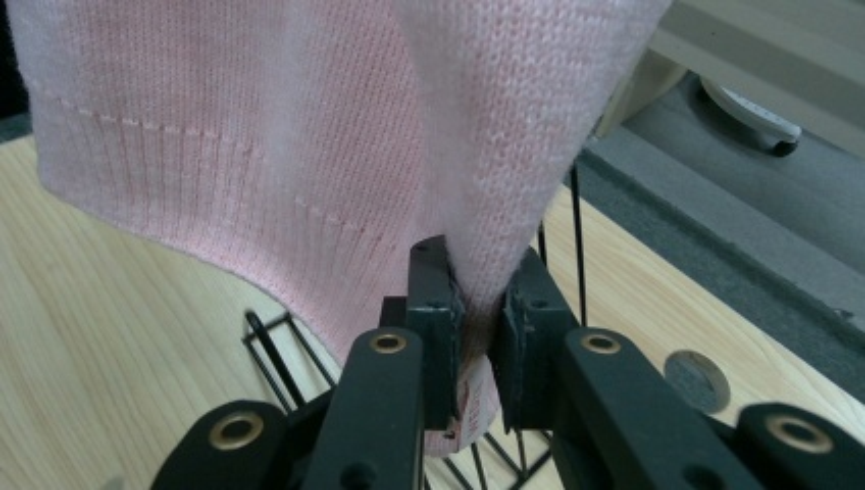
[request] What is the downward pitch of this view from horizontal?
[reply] 53°
